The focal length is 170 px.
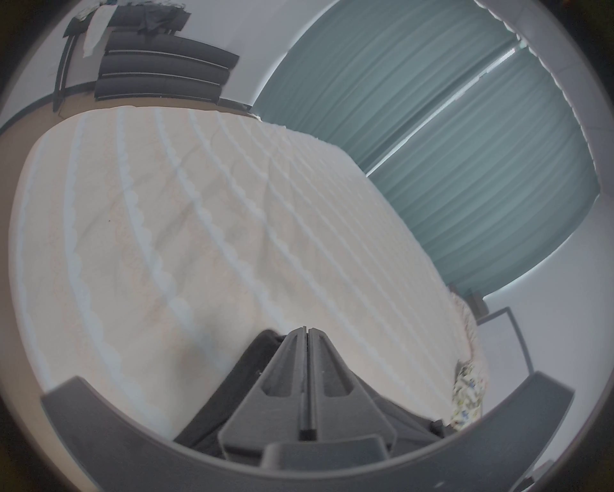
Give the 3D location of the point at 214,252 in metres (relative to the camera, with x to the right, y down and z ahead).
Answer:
(-0.102, 0.008, 0.171)

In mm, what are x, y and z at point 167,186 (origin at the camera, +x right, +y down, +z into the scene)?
(-178, -75, 167)

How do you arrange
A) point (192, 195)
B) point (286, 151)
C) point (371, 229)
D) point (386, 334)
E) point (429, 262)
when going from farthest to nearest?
point (429, 262)
point (371, 229)
point (286, 151)
point (386, 334)
point (192, 195)

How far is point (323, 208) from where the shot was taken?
1.290 feet

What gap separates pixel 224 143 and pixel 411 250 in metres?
0.91

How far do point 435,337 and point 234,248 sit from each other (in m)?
0.67

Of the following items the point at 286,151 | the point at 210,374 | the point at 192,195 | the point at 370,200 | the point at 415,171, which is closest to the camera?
the point at 210,374

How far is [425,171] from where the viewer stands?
113.6cm

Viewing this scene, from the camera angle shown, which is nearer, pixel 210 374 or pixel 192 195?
pixel 210 374

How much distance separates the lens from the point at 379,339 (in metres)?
0.27

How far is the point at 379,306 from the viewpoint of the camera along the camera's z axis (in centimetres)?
32.3

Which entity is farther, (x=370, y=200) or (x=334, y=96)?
(x=334, y=96)

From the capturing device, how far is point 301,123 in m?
1.49

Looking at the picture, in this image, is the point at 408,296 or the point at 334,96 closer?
the point at 408,296

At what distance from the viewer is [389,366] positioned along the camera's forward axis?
0.24 metres

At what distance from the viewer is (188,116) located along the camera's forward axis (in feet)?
0.83

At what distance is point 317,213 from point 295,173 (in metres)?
0.14

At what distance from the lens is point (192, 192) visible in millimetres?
188

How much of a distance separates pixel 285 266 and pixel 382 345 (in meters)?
0.23

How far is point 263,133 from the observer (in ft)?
1.43

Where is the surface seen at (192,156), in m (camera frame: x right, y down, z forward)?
(-0.187, -0.146, 0.218)

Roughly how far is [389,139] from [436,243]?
102.9cm

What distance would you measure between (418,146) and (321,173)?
1183 mm
